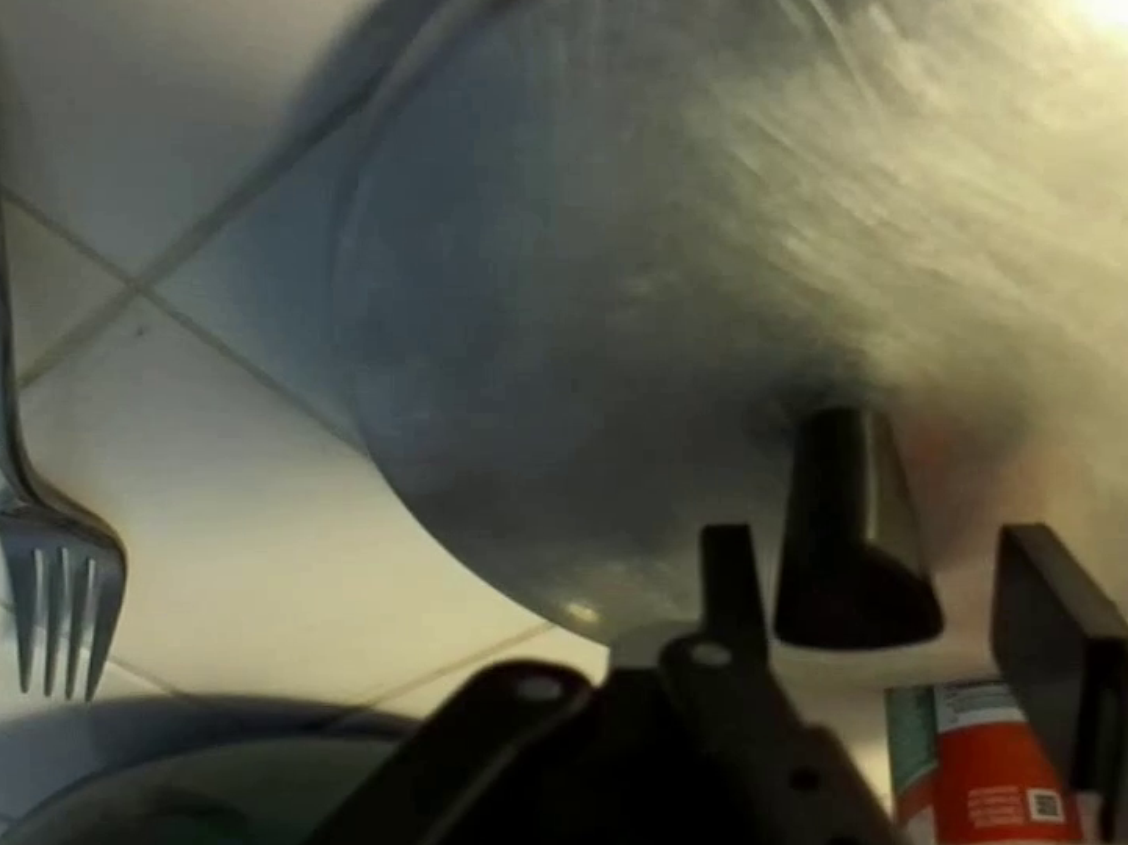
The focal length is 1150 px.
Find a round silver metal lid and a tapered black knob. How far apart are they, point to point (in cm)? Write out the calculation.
Round silver metal lid: pixel (889, 233), depth ≈ 14.0 cm
Tapered black knob: pixel (853, 520), depth ≈ 14.4 cm
Difference in the image plane ≈ 3.5 cm
Depth difference = 14.4 − 14.0 = 0.4 cm
Straight-line distance = √(difference in the image plane² + depth difference²) = √(3.5² + 0.4²) = 3.5 cm
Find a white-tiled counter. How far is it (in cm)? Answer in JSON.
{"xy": [246, 515], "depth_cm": 24.0}
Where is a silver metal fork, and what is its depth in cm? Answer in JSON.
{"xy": [58, 559], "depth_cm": 24.6}
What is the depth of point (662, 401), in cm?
16.4
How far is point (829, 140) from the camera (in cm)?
13.2
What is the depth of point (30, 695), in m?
0.30
